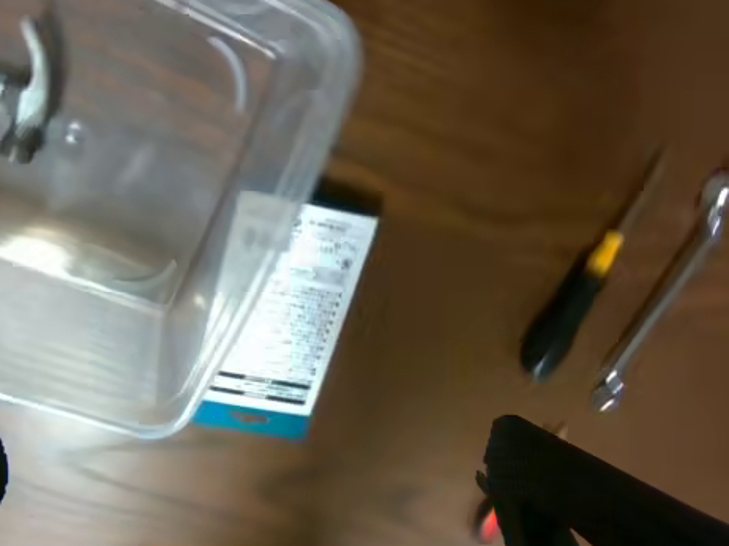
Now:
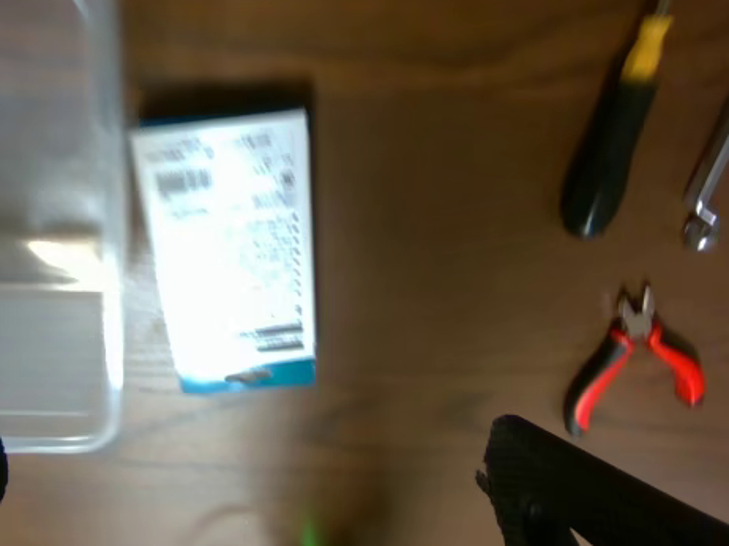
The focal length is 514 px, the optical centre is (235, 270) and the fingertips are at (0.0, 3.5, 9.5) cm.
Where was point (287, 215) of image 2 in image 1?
[335, 292]
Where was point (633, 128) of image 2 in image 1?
[586, 304]
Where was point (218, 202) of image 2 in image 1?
[287, 265]
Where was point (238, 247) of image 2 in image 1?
[286, 304]
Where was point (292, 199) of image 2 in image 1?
[343, 281]
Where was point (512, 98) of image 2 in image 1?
[509, 257]
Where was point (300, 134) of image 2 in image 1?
[369, 234]
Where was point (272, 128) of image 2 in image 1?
[351, 223]
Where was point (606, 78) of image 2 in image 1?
[574, 263]
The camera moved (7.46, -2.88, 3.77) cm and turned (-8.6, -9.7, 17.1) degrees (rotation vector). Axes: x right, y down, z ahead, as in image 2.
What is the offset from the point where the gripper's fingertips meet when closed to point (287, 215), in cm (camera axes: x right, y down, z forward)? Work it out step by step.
In image 1: (335, 292)
Lens distortion: small
Corrected for the turn = (335, 292) rotated by (8.6, 9.7, -17.1) degrees = (420, 169)
Shift in x = 420 - 287 = 133 px
Pixels from centre = 420 - 235 = 185 px
Depth = (focal length · move right - pixels from centre · move ahead) / shift = (514 · 7.46 - 185 · 3.77) / 133 = (3834.44 - 697.45) / 133 = 3136.99 / 133 = 23.6 cm
Right of the camera = (x - centre x) · depth / focal length = (287 - 235) · 23.6 / 514 = 2.4 cm
Down from the camera = (y - centre y) · depth / focal length = (215 - 270) · 23.6 / 514 = -2.5 cm
From the fingertips = (right, down, depth) - fingertips = (2.4, -2.5, 23.6) - (0.0, 3.5, 9.5) = (2.4, -6.0, 14.1) cm
Between the fingers? no
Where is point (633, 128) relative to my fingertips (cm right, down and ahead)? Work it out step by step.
In image 1: (586, 304)
Lens distortion: small
Corrected for the turn = (586, 304) rotated by (8.6, 9.7, -17.1) degrees = (720, 90)
Shift in x = 720 - 633 = 87 px
Pixels from centre = 720 - 235 = 485 px
Depth = (focal length · move right - pixels from centre · move ahead) / shift = (514 · 7.46 - 485 · 3.77) / 87 = (3834.44 - 1828.45) / 87 = 2005.99 / 87 = 23.1 cm
Right of the camera ≈ 18.2 cm
Down from the camera ≈ -6.5 cm
From the fingertips = (right, down, depth) - fingertips = (18.2, -6.5, 23.1) - (0.0, 3.5, 9.5) = (18.2, -10.0, 13.6) cm
Between the fingers? no
